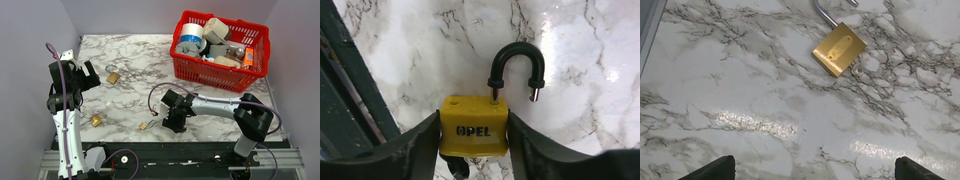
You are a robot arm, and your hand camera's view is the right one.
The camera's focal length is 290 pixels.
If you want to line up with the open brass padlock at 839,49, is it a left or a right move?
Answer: right
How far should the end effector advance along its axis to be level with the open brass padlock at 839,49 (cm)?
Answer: 25.3 cm
